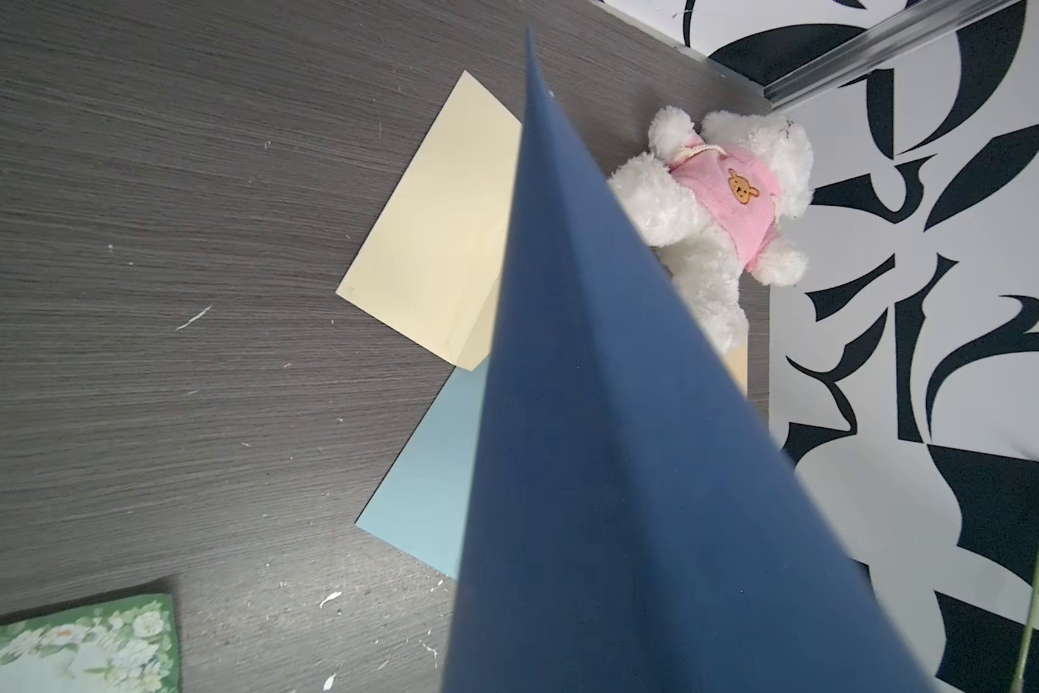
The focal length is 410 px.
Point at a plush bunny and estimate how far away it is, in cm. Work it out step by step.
Pixel: (706, 195)
Edges: (673, 107), (788, 284)
Size in pixels = sqrt((788 - 673)^2 + (284 - 107)^2) = 211 px
Real size ≈ 21.3 cm
Depth = focal length * real size / size in pixels = 410 * 21.3 / 211 = 41.4 cm
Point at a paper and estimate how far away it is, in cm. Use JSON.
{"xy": [423, 274], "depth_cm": 34.0}
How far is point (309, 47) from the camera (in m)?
0.30
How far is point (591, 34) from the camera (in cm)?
43.7
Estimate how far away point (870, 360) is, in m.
0.55
